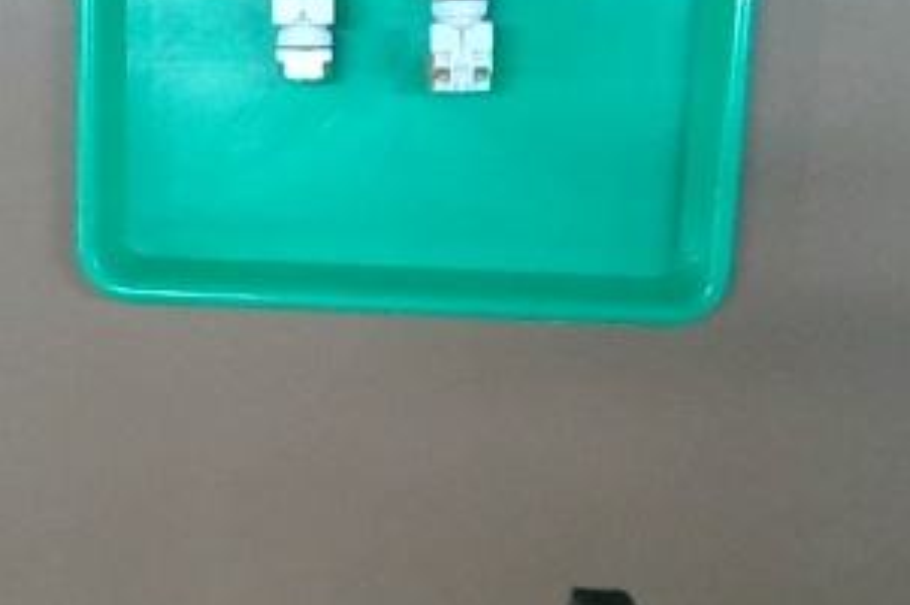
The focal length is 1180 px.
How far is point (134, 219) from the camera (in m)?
0.63
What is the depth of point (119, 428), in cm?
65.2
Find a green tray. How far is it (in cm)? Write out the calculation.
Location: (566, 192)
Opposite edges: (80, 51), (745, 72)
Span in the image = sqrt((745 - 80)^2 + (72 - 51)^2) = 665 px
True span: about 33.6 cm
Depth = focal length * true span / span in the image = 1180 * 33.6 / 665 = 59.6 cm
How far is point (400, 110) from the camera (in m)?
0.62
